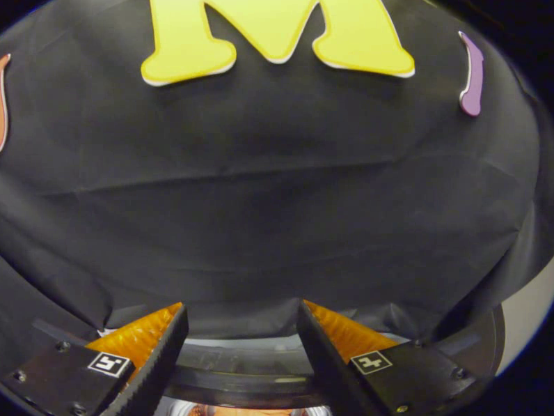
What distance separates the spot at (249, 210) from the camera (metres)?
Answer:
It's about 0.381 metres away.
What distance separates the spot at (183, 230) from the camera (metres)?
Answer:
It's about 0.390 metres away.
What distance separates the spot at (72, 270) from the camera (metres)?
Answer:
It's about 0.385 metres away.
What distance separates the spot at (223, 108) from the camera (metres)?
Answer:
It's about 0.276 metres away.
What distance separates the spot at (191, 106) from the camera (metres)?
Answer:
It's about 0.268 metres away.
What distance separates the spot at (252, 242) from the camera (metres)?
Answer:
It's about 0.419 metres away.
